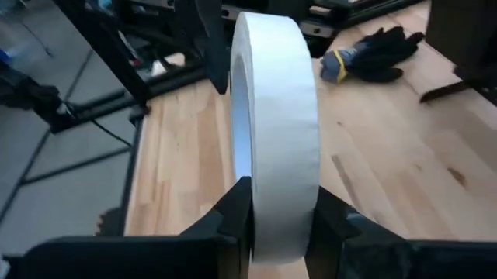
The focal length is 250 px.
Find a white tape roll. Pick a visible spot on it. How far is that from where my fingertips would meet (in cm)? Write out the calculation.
Where the fingertips would meet: pixel (273, 183), depth ≈ 10.9 cm
White tape roll: pixel (275, 127), depth ≈ 6.7 cm
Ahead = object depth − fingertip depth = 6.7 − 10.9 = -4.2 cm
Right of the fingertips ≈ -0.4 cm
Down from the fingertips ≈ -2.2 cm
Total distance = √(ahead² + right² + down²) = √((-4.2)² + (-0.4)² + (-2.2)²) = 4.8 cm
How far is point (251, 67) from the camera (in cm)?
7.3
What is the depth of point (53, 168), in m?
2.020
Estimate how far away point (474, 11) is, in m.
0.238
